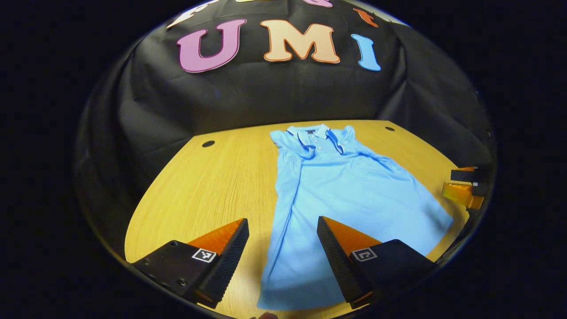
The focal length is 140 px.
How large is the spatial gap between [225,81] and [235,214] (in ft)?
1.753

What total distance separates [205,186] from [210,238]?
0.227 metres

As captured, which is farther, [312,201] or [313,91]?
[313,91]

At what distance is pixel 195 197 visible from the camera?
25.6 centimetres

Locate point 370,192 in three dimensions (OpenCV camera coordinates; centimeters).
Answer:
(17.5, 7.1, 23.7)

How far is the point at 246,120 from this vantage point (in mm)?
575

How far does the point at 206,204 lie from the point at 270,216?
0.444ft

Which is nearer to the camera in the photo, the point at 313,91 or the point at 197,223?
the point at 197,223

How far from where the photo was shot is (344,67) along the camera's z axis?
0.450 metres

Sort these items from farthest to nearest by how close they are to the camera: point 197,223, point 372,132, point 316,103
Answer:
1. point 316,103
2. point 372,132
3. point 197,223

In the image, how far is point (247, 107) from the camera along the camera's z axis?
538mm

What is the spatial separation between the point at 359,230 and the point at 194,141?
0.646 m

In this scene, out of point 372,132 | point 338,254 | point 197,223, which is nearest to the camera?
point 338,254

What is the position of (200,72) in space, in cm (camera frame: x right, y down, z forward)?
(-33.3, -40.8, 38.5)

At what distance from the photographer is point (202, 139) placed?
52.9 centimetres

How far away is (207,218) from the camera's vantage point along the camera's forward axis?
21.4 centimetres

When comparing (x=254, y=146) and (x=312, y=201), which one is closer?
(x=312, y=201)

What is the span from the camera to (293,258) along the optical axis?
0.153 m

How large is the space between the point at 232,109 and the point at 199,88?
0.613 ft

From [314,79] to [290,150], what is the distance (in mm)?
397

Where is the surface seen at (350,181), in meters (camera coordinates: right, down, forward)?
(0.140, 0.047, 0.271)

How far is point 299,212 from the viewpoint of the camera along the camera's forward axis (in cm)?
22.0

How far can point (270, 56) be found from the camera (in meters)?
0.406
